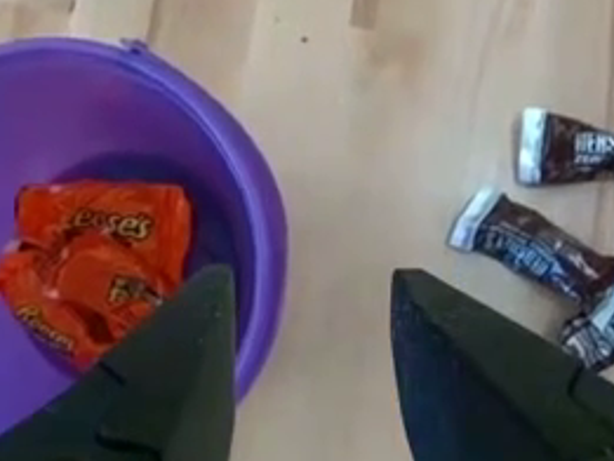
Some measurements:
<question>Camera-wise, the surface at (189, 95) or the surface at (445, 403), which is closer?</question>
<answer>The surface at (445, 403)</answer>
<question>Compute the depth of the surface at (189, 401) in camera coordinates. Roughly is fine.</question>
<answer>0.07 metres</answer>
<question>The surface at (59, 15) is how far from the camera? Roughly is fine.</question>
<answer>0.35 metres</answer>
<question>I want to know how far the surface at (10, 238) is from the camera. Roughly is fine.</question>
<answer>0.32 metres</answer>
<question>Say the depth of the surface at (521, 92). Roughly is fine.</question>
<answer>0.35 metres</answer>
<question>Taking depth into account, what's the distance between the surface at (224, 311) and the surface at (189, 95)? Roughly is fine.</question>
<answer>0.16 metres</answer>
